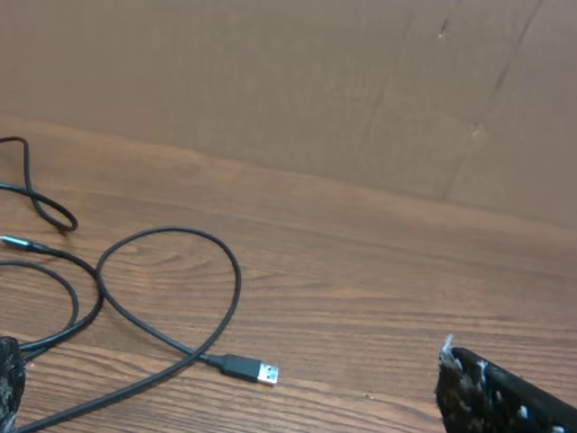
The camera sees the spot at (58, 365) at a depth of 26 centimeters.
Going straight from the spot at (277, 290) to the spot at (146, 79) covers 35 centimeters.
From where the picture was taken, the spot at (243, 82) is about 57 centimeters away.
The camera is separated from the spot at (277, 290) by 39 centimeters.
Between the spot at (160, 218) and the spot at (146, 79), the nearer to the camera turns out to be the spot at (160, 218).
The depth of the spot at (294, 133) is 61 centimeters.
Judging by eye, the spot at (63, 204) is 41 centimeters from the camera.
